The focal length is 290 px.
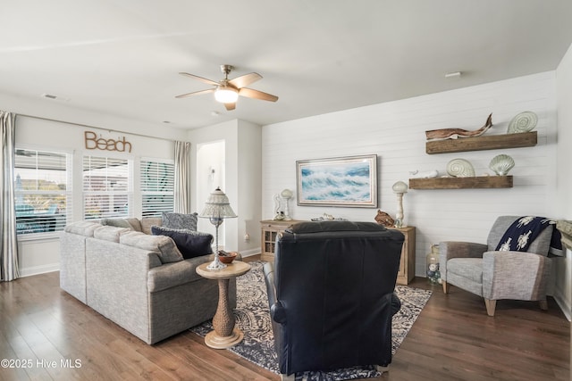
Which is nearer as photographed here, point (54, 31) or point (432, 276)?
point (54, 31)

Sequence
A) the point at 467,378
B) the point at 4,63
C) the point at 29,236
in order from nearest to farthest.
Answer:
the point at 467,378 < the point at 4,63 < the point at 29,236

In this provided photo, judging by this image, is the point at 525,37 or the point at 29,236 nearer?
the point at 525,37

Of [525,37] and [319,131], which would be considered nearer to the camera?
[525,37]

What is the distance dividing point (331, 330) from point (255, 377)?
640 mm

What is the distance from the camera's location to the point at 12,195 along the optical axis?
426cm

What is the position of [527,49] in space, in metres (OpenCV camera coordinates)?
(2.44, -1.42, 2.91)

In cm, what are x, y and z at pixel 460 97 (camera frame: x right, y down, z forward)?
(242, -129, 399)

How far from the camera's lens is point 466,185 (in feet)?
12.2

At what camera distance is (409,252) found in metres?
3.99

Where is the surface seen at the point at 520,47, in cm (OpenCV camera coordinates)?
(234, -143, 288)

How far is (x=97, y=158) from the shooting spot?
5.29 m

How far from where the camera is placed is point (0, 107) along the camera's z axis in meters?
4.21

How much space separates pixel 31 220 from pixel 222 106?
3523 millimetres

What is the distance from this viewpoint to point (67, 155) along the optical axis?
4949 millimetres

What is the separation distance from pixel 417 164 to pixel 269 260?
2.99 metres

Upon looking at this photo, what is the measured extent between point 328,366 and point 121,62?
3.54 m

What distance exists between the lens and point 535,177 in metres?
3.51

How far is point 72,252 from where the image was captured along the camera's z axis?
3447mm

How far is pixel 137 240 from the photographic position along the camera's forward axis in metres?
2.60

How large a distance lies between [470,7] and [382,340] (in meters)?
2.59

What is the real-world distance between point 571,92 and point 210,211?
3678mm

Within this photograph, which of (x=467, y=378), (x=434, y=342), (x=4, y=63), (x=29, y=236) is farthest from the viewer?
(x=29, y=236)
